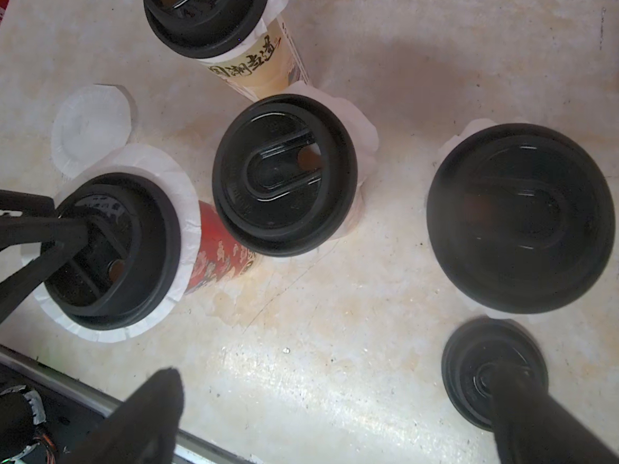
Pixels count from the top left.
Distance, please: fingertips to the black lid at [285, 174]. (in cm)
around 12.3 centimeters
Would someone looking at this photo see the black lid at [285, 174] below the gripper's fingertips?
no
